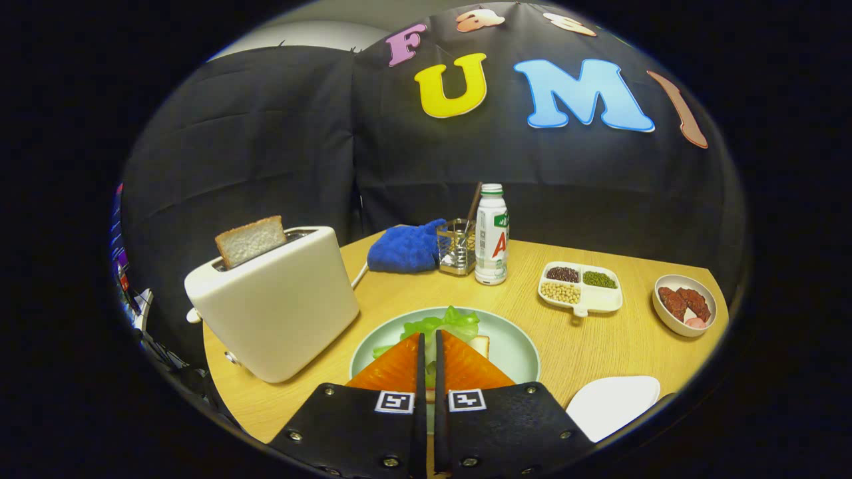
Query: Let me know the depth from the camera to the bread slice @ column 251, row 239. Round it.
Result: Approximately 20 centimetres.
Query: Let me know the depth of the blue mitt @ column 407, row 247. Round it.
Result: Approximately 47 centimetres.
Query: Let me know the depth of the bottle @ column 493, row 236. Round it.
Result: Approximately 36 centimetres.
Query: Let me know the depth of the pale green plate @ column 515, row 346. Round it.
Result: Approximately 22 centimetres.
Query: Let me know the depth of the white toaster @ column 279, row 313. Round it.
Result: Approximately 18 centimetres.
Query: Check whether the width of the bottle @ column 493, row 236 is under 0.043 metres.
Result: no
